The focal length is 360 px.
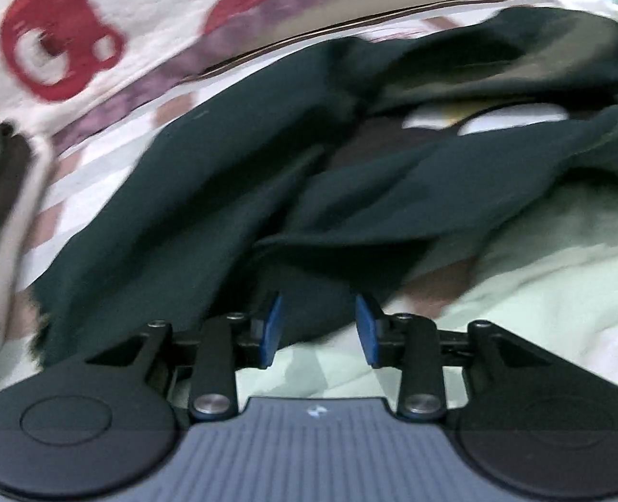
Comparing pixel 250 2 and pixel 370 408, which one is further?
pixel 250 2

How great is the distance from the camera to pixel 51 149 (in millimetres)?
480

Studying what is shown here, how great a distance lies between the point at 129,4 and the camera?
382 millimetres

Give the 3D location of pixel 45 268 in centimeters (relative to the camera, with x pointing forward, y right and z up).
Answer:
(35.3, -32.0, -2.9)

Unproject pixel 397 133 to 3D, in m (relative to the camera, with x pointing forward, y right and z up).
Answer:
(0.294, 0.076, 0.101)

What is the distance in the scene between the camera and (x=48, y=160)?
0.453m

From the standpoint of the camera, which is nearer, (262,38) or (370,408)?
(370,408)

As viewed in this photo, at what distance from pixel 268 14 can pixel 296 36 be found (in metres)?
0.059

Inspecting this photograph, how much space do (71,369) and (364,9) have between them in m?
0.573

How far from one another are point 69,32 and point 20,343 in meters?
0.443

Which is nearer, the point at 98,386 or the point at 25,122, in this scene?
the point at 98,386

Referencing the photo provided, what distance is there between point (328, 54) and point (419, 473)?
311 millimetres

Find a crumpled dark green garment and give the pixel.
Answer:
(262,170)

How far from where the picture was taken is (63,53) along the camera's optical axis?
1.326ft

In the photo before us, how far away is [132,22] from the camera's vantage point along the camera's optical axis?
405 millimetres

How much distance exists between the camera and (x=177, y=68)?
47.1 centimetres

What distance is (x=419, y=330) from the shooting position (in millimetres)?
95

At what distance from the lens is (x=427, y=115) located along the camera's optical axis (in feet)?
0.966
